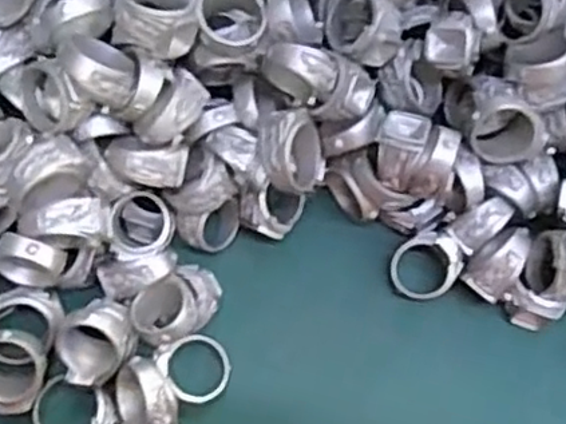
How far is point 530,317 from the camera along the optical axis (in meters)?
0.30

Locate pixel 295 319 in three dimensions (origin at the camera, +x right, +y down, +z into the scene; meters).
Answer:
(0.004, 0.038, 0.295)

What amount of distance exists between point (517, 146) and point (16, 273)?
0.585 ft

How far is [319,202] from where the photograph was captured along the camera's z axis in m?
0.30

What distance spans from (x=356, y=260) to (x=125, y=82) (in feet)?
0.35

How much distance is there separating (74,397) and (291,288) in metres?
0.09

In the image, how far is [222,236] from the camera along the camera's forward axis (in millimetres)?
295

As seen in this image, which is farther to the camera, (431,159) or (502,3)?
(502,3)

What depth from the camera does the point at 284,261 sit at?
0.982 ft

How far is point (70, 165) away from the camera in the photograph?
254mm

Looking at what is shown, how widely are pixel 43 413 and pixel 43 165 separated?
0.294 feet

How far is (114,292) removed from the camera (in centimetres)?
27.7

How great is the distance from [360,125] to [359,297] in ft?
0.21

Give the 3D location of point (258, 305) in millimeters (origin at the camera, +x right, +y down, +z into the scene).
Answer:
(-9, 34, 295)

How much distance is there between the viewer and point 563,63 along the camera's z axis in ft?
0.93

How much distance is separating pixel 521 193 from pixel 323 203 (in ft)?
0.23

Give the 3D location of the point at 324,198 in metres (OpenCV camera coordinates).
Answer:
(0.015, -0.005, 0.305)

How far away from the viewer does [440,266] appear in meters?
0.29

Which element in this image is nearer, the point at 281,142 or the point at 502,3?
the point at 281,142

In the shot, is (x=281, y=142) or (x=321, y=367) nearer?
(x=281, y=142)

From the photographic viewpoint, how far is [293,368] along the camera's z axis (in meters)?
0.29
